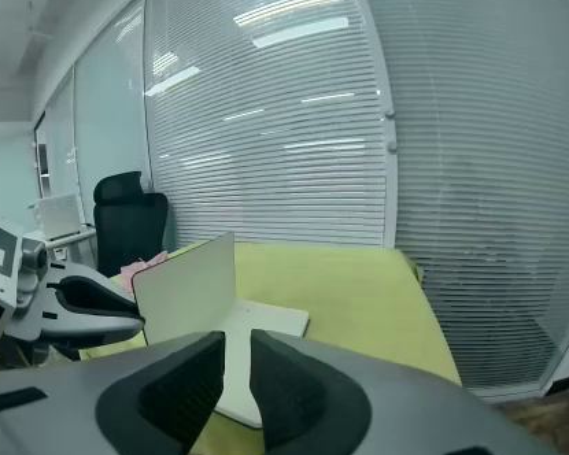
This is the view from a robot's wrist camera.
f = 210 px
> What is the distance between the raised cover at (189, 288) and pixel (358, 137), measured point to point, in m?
I'd say 0.639 meters.
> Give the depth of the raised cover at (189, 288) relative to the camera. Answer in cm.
Depth: 24.6 centimeters.
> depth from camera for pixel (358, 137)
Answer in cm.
Looks like 62.8 centimeters.
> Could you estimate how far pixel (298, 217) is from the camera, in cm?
It's about 74.3 centimeters away.
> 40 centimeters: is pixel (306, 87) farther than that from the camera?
yes
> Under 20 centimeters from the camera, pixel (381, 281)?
no
